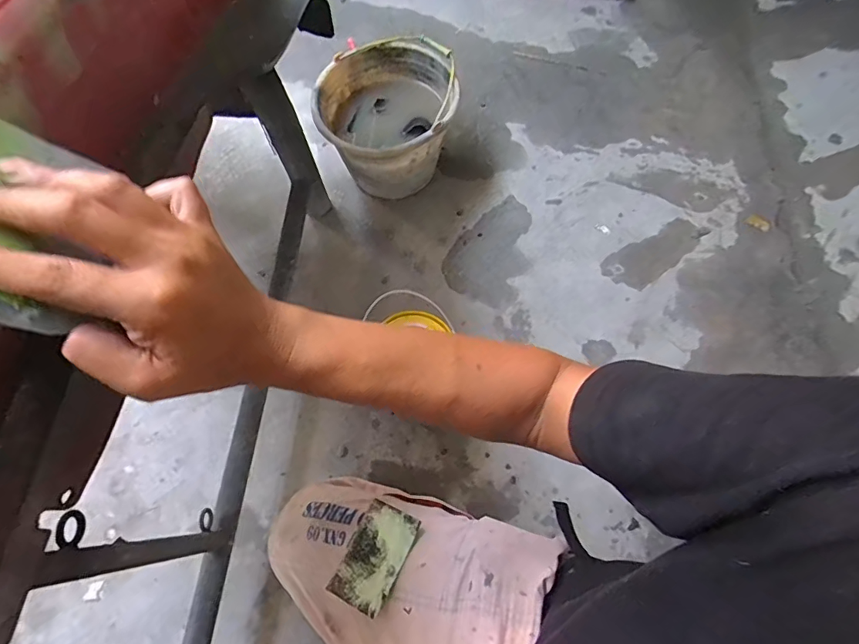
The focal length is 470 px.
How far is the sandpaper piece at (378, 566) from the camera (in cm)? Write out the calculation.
Edges: (399, 509), (351, 606)
Real size ≈ 13.0 cm
Size in the image = √((399 - 351)² + (606 - 509)²) = 108 px
Depth = focal length · real size / size in the image = 470 · 13.0 / 108 = 56.6 cm
